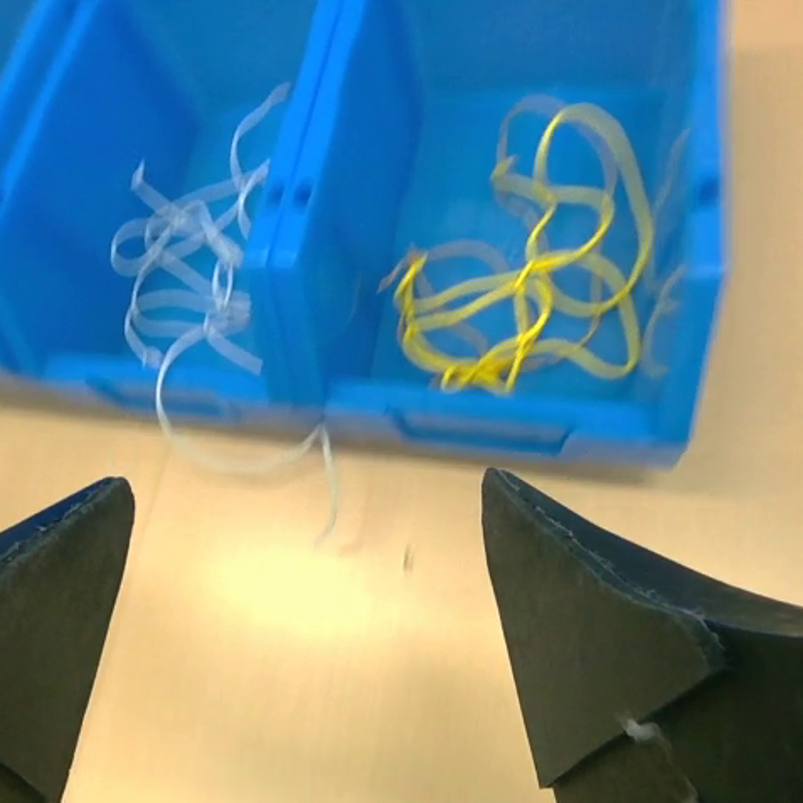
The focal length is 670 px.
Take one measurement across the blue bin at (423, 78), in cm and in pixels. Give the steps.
True size ~ 15.1 cm
Edge pixels: (280, 229), (721, 229)
Apparent size = 721 - 280 = 441 px
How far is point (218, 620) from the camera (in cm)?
31.9
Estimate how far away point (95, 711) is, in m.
0.319
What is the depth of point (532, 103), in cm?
36.5
